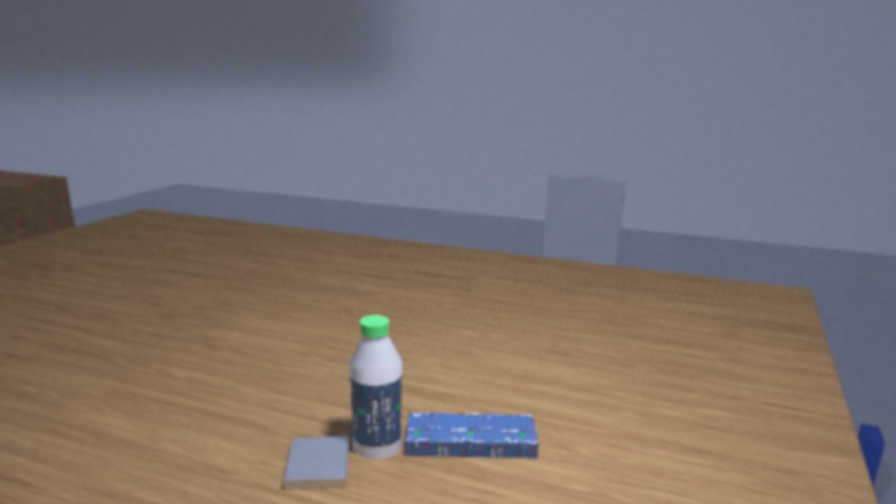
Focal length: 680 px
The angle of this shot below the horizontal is 16°.
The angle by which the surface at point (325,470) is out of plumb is 88°.
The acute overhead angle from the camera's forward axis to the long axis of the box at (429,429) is 90°.
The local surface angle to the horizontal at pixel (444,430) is 0°.
